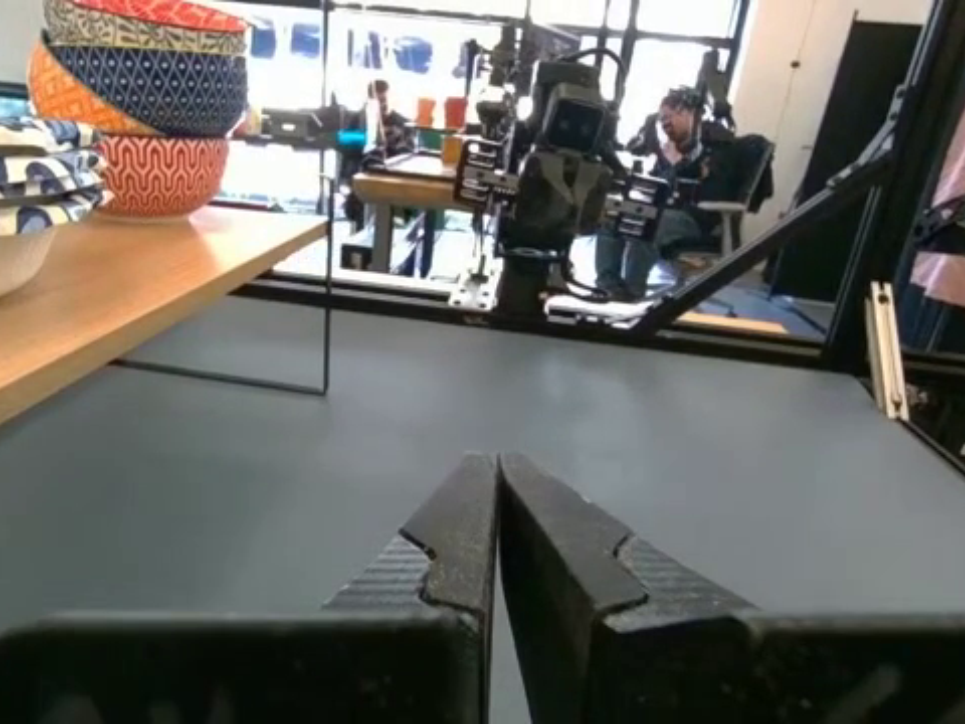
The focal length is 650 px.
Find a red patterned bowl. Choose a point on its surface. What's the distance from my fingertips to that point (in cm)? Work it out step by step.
Where the fingertips would meet: pixel (494, 482), depth: about 11.0 cm
Red patterned bowl: pixel (161, 173), depth: about 40.7 cm
Ahead = object depth - fingertip depth = 40.7 - 11.0 = 29.7 cm
Right of the fingertips: about -18.1 cm
Down from the fingertips: about -14.1 cm
Distance = sqrt(ahead^2 + right^2 + down^2) = sqrt(29.7^2 + (-18.1)^2 + (-14.1)^2) = 37.5 cm
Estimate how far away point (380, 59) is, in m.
3.296
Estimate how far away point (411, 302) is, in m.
0.782
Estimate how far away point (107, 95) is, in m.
0.383
